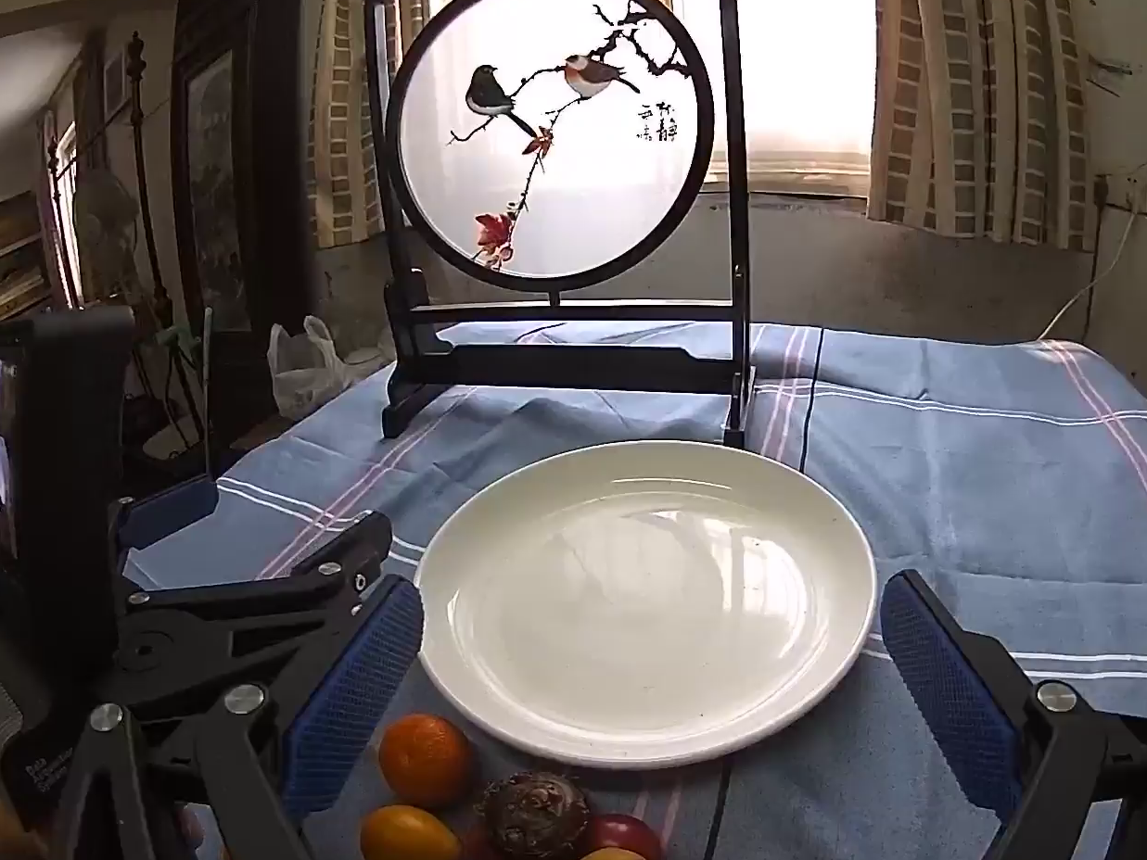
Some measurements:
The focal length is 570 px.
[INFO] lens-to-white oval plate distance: 12.2 inches.
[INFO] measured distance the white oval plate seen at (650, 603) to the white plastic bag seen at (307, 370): 46.6 inches.
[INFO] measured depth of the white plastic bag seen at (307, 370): 45.3 inches.
